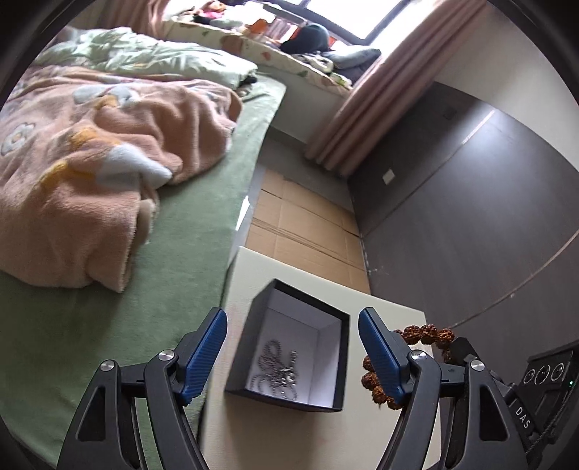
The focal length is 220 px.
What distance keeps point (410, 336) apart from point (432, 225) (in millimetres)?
918

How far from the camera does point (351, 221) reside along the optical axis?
142.4cm

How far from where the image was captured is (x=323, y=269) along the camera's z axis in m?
1.031

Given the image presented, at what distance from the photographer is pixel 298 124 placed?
1462mm

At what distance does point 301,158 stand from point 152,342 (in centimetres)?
163.0

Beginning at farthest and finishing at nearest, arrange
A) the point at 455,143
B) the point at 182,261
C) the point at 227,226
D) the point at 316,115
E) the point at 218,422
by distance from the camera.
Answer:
the point at 316,115
the point at 455,143
the point at 227,226
the point at 182,261
the point at 218,422

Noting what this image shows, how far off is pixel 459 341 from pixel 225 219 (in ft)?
1.044

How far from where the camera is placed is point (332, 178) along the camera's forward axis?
1.660 metres

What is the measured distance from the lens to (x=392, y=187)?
1222 mm

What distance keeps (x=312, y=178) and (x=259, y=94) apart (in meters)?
0.798

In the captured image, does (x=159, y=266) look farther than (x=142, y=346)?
Yes

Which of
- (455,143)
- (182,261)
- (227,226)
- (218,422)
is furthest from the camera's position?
(455,143)

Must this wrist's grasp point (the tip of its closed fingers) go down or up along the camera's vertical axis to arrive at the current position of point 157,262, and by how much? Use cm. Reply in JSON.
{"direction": "up", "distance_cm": 2.3}

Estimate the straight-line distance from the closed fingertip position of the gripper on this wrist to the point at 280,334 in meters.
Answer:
0.135

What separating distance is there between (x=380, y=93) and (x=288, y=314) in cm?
151.7

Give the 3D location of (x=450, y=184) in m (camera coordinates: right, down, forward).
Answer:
(0.755, -0.319, 0.822)

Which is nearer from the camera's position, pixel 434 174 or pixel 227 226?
pixel 227 226

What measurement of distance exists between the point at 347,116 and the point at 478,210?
1031 mm

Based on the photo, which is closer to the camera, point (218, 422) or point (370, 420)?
point (218, 422)

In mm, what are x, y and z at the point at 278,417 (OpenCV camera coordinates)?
(-13, 176, 188)

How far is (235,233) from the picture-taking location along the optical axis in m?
0.315

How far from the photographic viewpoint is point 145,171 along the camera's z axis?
20.2cm

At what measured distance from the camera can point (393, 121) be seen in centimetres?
126.0

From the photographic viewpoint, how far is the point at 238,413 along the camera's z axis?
172mm

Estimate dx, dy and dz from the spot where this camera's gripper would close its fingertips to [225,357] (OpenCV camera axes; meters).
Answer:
(-0.067, 0.073, 0.072)

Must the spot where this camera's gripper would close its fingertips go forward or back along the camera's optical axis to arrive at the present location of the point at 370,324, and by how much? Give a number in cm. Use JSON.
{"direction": "back", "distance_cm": 3.4}

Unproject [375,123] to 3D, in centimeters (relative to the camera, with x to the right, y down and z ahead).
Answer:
(59.3, -90.6, 130.2)
